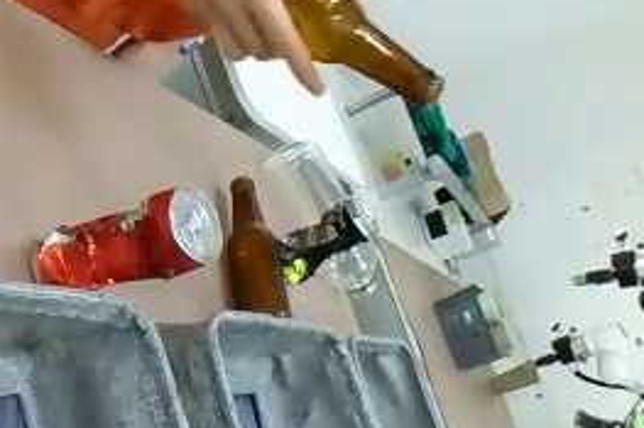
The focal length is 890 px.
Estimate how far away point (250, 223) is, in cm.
92.9
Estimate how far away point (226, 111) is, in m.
1.327
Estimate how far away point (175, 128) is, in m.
0.929
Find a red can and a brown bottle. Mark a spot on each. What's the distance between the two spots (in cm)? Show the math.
Red can: pixel (170, 236), depth: about 52.9 cm
Brown bottle: pixel (326, 1), depth: about 58.0 cm
Gap in the image plane: about 19.1 cm
Depth gap = 58.0 - 52.9 = 5.1 cm
Distance = sqrt(gap in the image plane^2 + depth gap^2) = sqrt(19.1^2 + 5.1^2) = 19.8 cm
